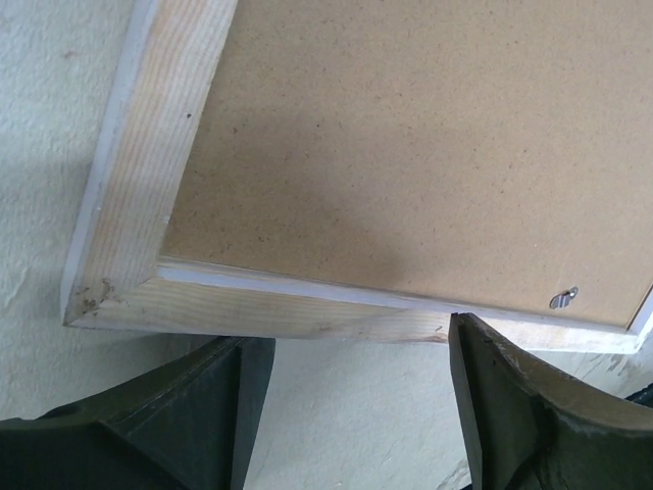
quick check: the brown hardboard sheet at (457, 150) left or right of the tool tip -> It's right for the brown hardboard sheet at (457, 150).
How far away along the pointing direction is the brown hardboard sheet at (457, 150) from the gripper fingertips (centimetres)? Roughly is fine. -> Approximately 5cm.
